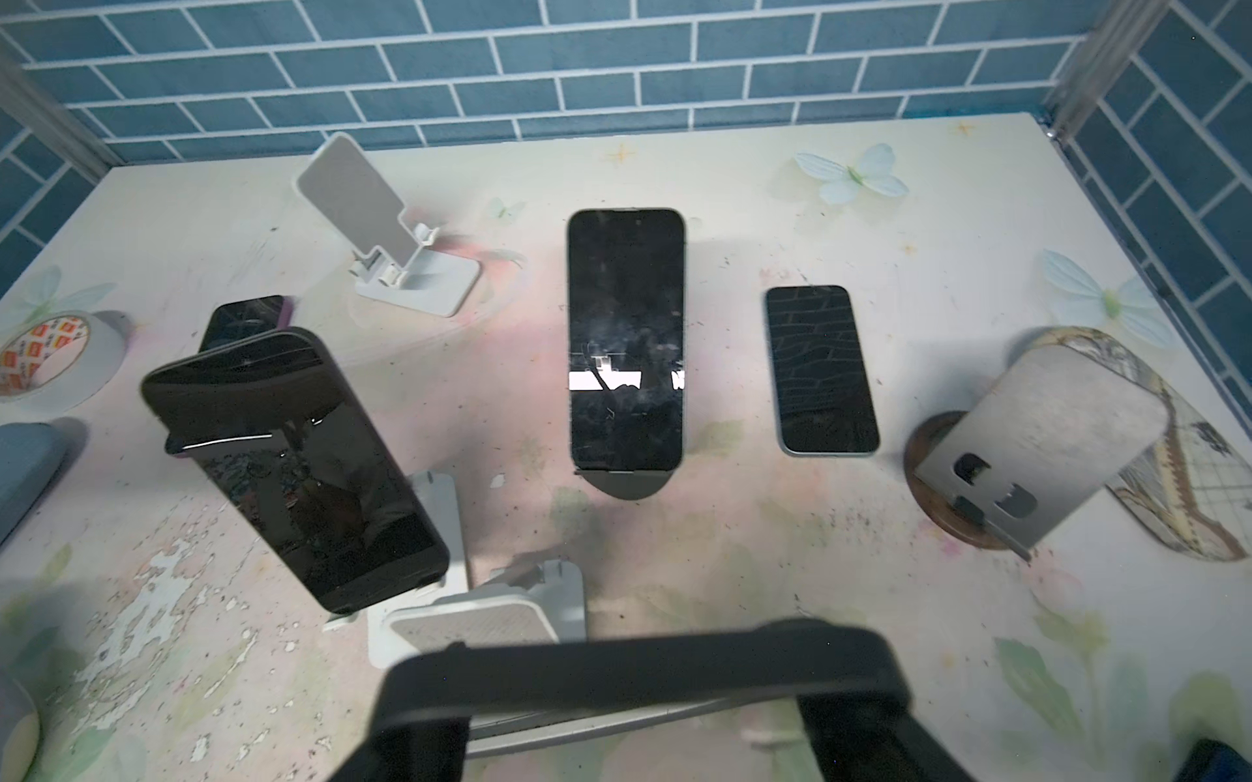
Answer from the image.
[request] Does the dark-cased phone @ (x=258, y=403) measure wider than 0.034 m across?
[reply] Yes
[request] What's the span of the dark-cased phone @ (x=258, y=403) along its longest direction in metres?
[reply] 0.14 m
